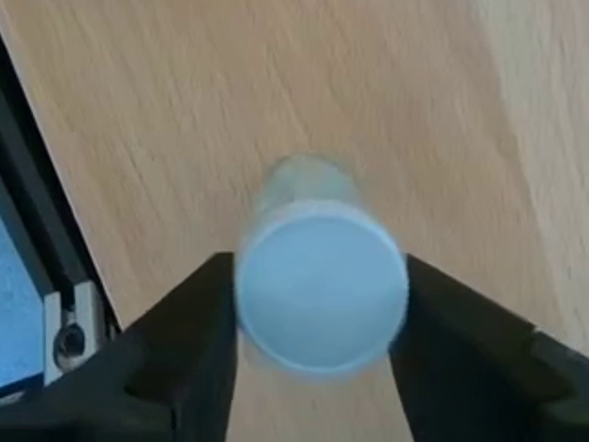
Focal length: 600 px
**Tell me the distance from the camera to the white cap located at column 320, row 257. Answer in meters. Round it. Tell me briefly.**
About 0.09 m.

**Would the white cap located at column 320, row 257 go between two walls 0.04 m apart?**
Yes.

